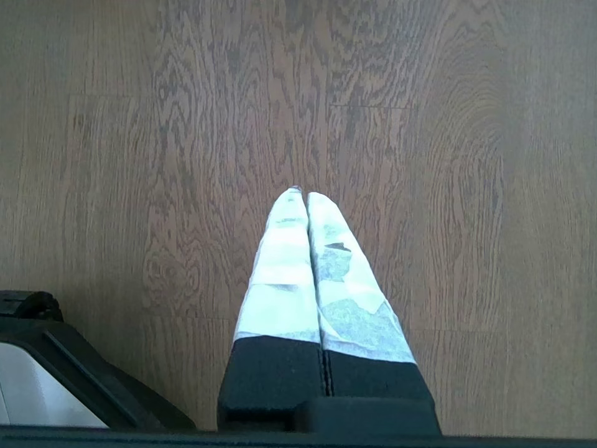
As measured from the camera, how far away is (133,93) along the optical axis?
22.36 inches

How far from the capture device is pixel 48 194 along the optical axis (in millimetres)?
558

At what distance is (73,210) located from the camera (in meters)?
0.560

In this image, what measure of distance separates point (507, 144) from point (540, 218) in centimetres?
11.8

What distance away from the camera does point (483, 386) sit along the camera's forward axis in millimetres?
604

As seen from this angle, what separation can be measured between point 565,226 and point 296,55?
463 mm

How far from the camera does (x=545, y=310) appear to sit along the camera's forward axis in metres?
0.608

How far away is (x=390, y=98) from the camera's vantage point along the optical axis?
0.591m

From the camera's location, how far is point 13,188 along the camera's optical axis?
1.817 feet

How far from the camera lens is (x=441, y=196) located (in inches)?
23.47

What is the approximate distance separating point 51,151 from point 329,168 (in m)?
0.408

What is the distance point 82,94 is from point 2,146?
0.140 metres

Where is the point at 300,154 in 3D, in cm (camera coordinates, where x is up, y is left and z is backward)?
(10.0, -0.2, -58.3)

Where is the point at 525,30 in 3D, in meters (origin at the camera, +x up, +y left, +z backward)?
(0.281, -0.328, -0.604)

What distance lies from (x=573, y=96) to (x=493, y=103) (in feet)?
0.386

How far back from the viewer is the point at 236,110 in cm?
57.8

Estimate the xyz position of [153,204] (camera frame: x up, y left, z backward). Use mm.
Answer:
(28, 211, -568)

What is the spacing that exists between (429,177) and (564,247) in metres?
0.223
